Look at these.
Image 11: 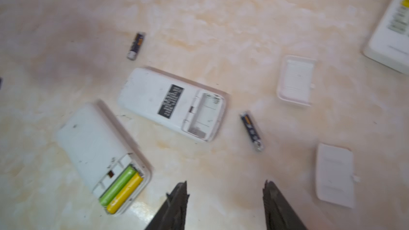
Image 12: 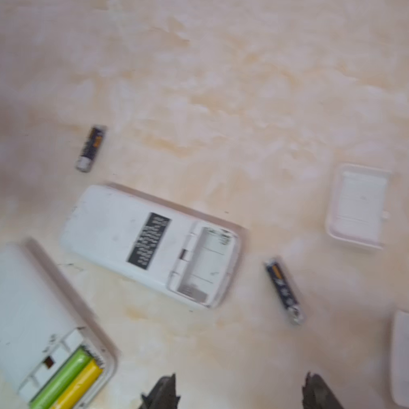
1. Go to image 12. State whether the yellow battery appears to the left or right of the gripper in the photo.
Left
